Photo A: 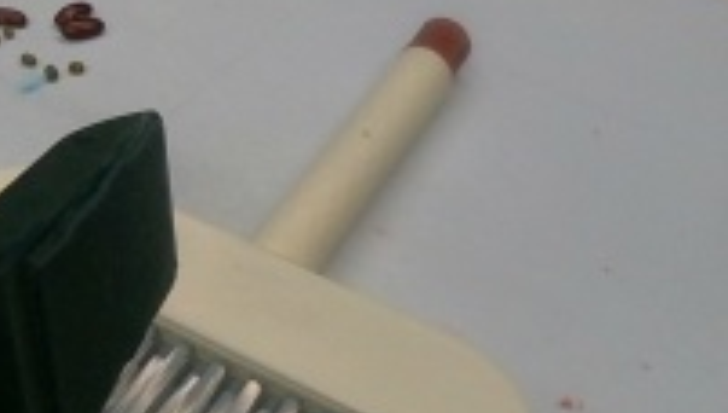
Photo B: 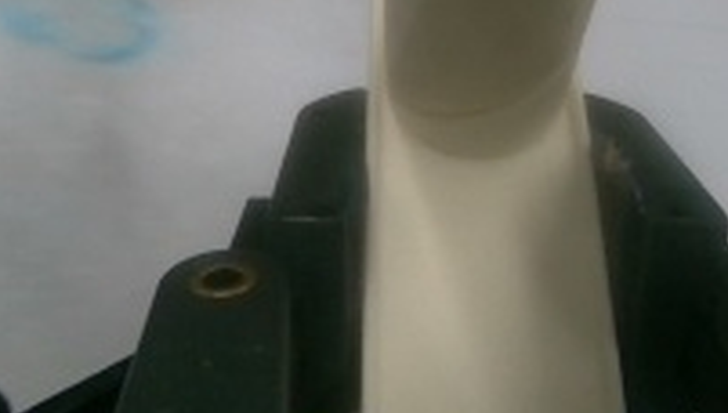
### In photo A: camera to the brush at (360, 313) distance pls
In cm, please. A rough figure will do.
20

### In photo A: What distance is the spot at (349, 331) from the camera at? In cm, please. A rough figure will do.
19

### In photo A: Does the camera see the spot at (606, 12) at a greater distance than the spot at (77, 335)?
Yes

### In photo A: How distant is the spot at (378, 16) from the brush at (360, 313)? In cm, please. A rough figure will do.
18

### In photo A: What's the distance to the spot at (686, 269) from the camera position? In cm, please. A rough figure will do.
26

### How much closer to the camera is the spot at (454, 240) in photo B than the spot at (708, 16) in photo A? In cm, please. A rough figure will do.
29

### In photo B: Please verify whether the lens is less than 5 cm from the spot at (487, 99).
No

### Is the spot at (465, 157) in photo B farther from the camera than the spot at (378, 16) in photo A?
No

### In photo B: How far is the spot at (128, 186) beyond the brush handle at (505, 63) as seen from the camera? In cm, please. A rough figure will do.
15

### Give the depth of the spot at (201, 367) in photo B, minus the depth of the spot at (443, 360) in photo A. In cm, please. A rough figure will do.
-13

